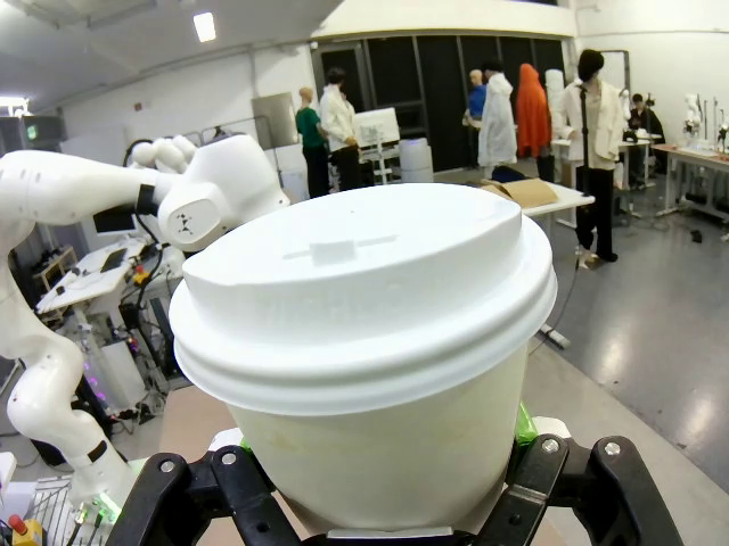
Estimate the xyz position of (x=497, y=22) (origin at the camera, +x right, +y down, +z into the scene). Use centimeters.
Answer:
(236.3, -465.4, 614.5)

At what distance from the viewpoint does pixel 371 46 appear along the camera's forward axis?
5949mm

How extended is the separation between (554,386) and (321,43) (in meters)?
5.934

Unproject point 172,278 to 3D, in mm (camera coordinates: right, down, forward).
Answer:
(-1032, -20, 2064)

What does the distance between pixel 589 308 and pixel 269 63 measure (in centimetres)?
552.1

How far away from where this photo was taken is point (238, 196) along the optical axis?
507mm

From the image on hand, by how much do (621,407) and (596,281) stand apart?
1.420 meters

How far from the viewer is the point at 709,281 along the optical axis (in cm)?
246.9

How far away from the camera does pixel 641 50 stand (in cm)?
504.5

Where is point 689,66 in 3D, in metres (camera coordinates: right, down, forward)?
(4.725, -3.140, 4.060)

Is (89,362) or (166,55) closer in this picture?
(89,362)

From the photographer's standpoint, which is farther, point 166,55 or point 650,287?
point 166,55

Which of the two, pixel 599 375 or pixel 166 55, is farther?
pixel 166 55

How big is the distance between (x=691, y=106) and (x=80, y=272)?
236.55 inches

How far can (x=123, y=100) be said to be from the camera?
5039 mm

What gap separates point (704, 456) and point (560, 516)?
73.6cm

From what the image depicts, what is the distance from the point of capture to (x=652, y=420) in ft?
5.026

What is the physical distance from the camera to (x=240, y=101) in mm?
5650

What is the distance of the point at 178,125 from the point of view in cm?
545.7

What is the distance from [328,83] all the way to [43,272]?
358.4cm

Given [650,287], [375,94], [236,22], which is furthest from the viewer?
[375,94]

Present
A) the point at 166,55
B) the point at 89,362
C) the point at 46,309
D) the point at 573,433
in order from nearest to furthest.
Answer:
1. the point at 573,433
2. the point at 46,309
3. the point at 89,362
4. the point at 166,55

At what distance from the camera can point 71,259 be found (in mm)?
4109
